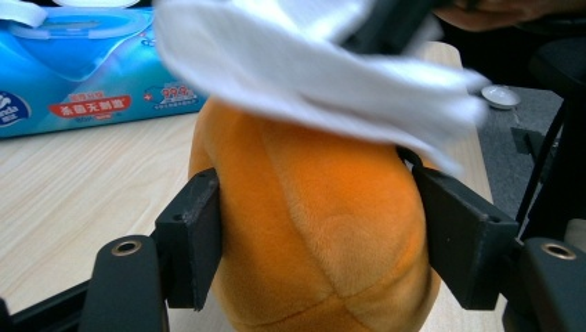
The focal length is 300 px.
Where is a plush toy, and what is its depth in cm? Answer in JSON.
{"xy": [324, 270], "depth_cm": 7.1}
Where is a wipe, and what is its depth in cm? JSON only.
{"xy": [254, 51], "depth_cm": 6.0}
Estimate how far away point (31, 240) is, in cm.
18.7
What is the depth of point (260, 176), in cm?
7.9
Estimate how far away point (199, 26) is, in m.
0.057
